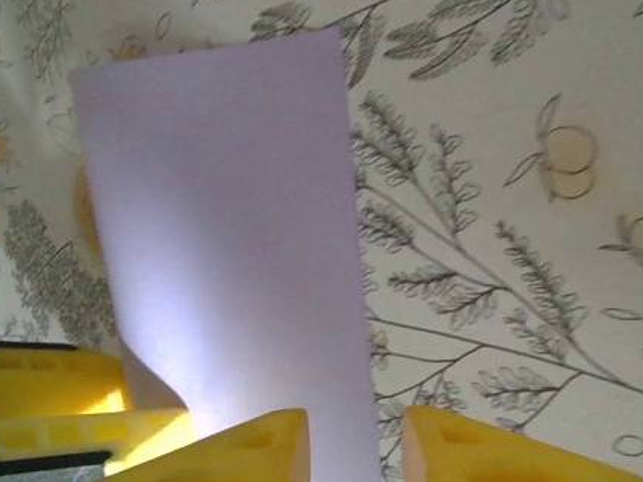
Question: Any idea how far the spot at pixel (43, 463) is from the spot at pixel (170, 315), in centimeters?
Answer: My estimate is 5.8 cm.

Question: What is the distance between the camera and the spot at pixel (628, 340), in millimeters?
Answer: I'd estimate 107 mm.

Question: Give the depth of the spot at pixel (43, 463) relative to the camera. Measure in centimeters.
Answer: Looks like 15.0 cm.

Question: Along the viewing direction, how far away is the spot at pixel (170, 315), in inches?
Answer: Depth: 7.7 in.

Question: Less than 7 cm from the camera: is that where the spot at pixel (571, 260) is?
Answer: no

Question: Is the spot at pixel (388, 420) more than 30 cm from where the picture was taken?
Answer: no

